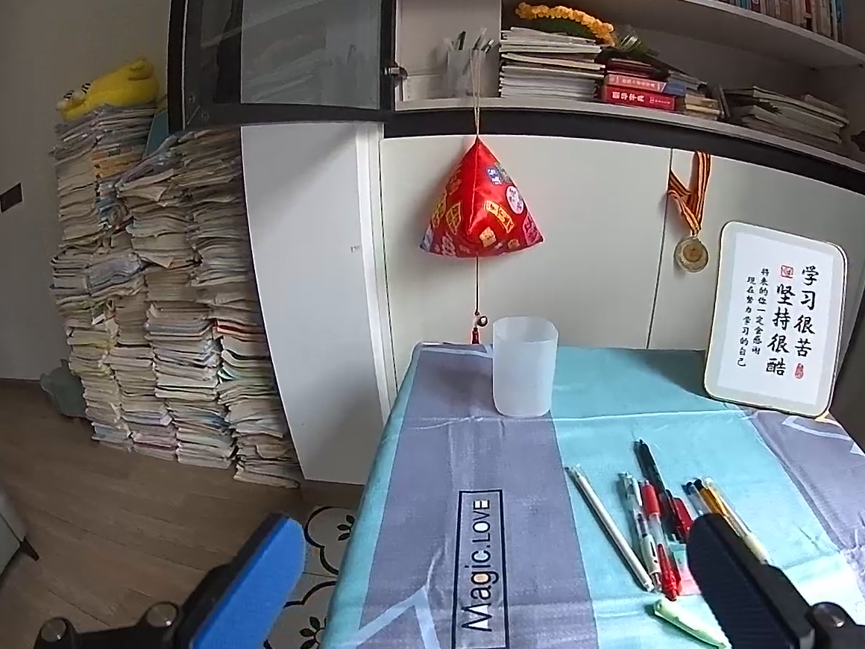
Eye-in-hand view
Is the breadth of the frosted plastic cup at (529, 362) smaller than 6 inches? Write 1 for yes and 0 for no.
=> 1
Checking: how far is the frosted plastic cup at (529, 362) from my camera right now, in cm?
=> 48.0 centimetres
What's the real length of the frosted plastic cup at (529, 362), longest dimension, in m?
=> 0.114 metres
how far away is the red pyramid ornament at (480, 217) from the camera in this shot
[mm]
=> 632 millimetres
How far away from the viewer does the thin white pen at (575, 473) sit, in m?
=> 0.435 metres
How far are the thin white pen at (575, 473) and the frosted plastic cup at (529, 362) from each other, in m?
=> 0.126 metres
